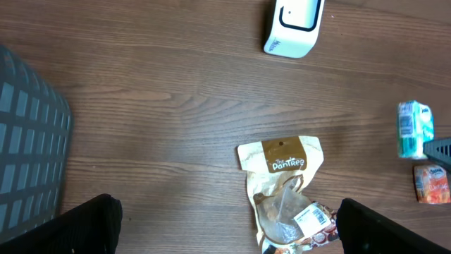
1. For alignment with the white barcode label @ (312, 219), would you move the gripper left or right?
The white barcode label @ (312, 219)? right.
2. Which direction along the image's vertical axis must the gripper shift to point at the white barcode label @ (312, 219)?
Should be down.
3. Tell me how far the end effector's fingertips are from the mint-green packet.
13.6 inches away.
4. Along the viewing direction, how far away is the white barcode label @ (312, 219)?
I'd say 14.5 inches.
